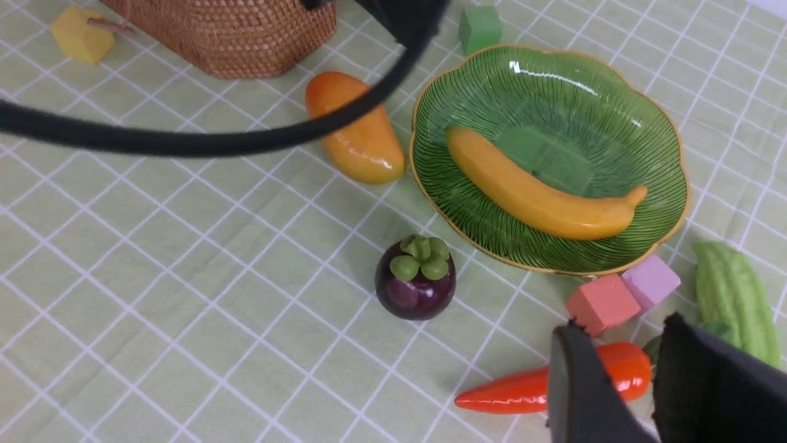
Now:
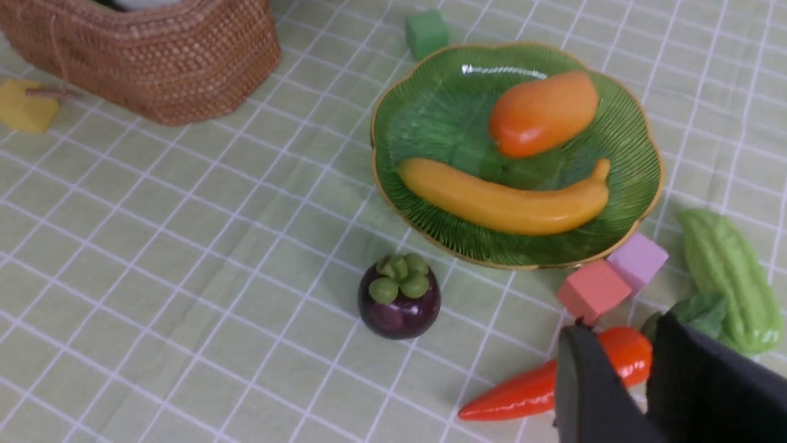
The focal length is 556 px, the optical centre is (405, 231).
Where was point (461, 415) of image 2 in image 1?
[457, 402]
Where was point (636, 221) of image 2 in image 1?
[654, 244]
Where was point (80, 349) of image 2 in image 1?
[100, 278]
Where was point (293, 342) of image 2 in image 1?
[306, 305]
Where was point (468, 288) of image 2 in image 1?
[481, 282]
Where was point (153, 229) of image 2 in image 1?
[188, 175]
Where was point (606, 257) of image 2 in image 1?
[621, 273]
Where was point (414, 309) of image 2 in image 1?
[430, 291]
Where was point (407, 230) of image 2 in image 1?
[433, 215]
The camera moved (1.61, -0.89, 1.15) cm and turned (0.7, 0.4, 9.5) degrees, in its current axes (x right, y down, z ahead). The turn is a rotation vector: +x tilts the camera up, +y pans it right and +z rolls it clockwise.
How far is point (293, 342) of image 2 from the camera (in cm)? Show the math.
In image 1: (306, 305)
Lens distortion: small
Without the rotation = (306, 305) rotated by (-0.7, -0.4, -9.5) degrees = (316, 328)
Shift in x = 316 - 293 = 23 px
Pixels from centre = 316 - 405 = -89 px
Depth = (focal length × move right - pixels from centre × move ahead) / shift = (556 × 1.61 - (-89) × 1.15) / 23 = (895.16 - (-102.35)) / 23 = 997.51 / 23 = 43.4 cm
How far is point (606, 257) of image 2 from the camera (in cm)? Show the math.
In image 1: (621, 273)
Lens distortion: small
Without the rotation = (621, 273) rotated by (-0.7, -0.4, -9.5) degrees = (621, 244)
Shift in x = 621 - 606 = 15 px
Pixels from centre = 621 - 405 = 216 px
Depth = (focal length × move right - pixels from centre × move ahead) / shift = (556 × 1.61 - 216 × 1.15) / 15 = (895.16 - 248.4) / 15 = 646.76 / 15 = 43.1 cm
